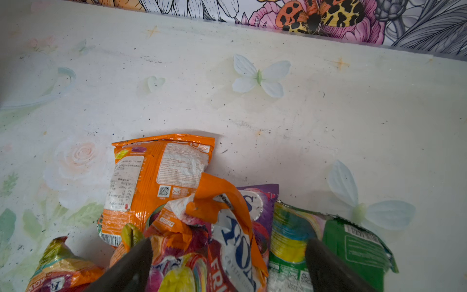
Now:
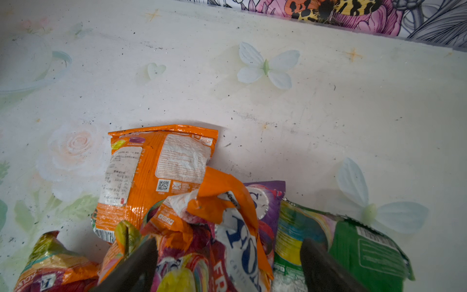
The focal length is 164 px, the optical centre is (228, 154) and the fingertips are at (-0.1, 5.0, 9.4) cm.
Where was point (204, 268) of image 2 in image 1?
[203, 266]
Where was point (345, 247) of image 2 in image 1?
[334, 243]
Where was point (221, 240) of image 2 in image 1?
[217, 238]
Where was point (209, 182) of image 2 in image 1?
[204, 186]
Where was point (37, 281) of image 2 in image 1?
[46, 285]
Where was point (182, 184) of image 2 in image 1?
[181, 189]
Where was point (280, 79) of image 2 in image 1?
[272, 88]
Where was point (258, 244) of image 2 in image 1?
[252, 243]
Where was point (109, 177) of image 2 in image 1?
[114, 184]
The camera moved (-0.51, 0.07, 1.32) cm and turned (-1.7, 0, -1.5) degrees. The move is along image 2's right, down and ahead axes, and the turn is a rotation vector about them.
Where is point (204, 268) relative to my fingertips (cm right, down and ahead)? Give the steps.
Same point in image 1: (203, 266)
Lens distortion: small
Corrected for the turn = (203, 266) rotated by (1.7, 0, 1.5) degrees = (201, 258)
Shift in y = 258 - 268 = -10 px
Pixels from centre = 258 - 154 = 104 px
Depth = (focal length * move down - pixels from centre * move ahead) / shift = (164 * 0.07 - 104 * 1.32) / (-10) = (11.48 - 137.28) / (-10) = -125.8 / (-10) = 12.6 cm
Right of the camera ≈ -1.9 cm
Down from the camera ≈ 8.2 cm
Offset = (right, down, depth) - fingertips = (-1.9, 8.2, 12.6) - (-0.1, 5.0, 9.4) = (-1.8, 3.2, 3.2) cm
Between the fingers? no
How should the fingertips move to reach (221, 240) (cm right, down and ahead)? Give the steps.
Same point in image 1: (217, 238)
Lens distortion: small
Corrected for the turn = (217, 238) rotated by (1.7, 0, 1.5) degrees = (215, 232)
Shift in y = 232 - 240 = -8 px, too small to triangulate
Depth ≈ 11.0 cm
Right of the camera ≈ -0.5 cm
Down from the camera ≈ 5.4 cm
Offset = (right, down, depth) - fingertips = (-0.5, 5.4, 11.0) - (-0.1, 5.0, 9.4) = (-0.4, 0.4, 1.6) cm
Between the fingers? maybe
